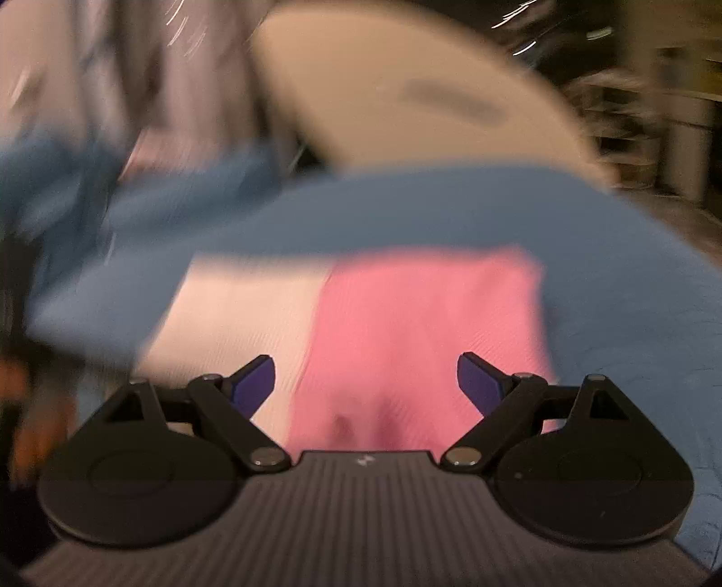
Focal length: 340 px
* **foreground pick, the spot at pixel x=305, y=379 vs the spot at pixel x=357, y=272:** the spot at pixel x=305, y=379
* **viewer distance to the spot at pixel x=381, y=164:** 96.8 cm
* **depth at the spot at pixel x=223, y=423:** 7.1 cm
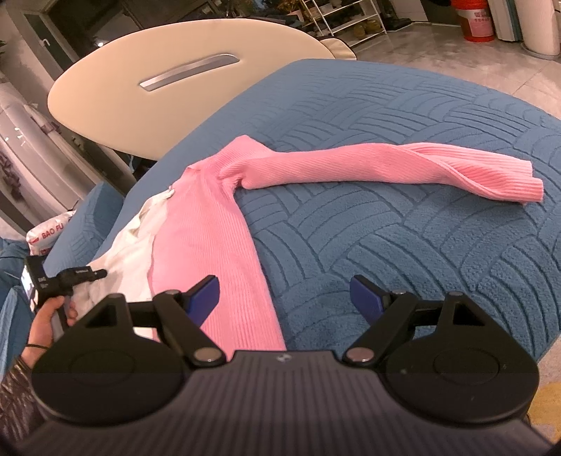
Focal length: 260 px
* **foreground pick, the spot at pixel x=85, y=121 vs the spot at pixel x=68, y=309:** the spot at pixel x=68, y=309
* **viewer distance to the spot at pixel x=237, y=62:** 80.5 cm
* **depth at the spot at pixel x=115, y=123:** 83.1 cm
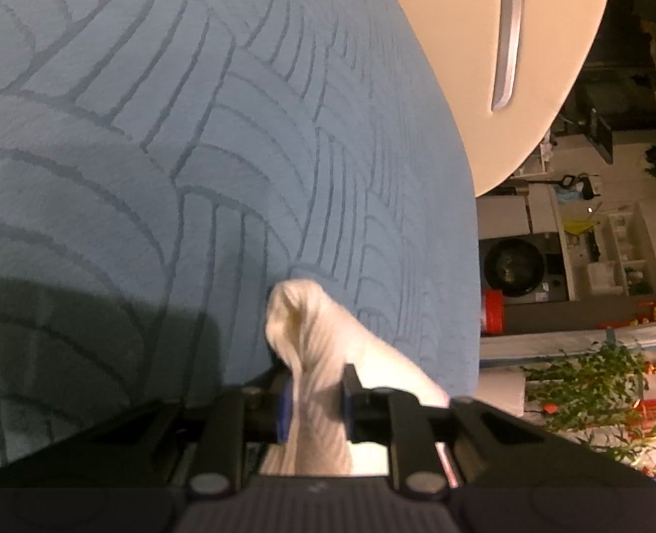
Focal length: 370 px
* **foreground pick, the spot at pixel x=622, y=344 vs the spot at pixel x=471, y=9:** the spot at pixel x=471, y=9
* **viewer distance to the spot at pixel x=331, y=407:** 12.8 cm
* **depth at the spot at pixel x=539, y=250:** 228.9 cm
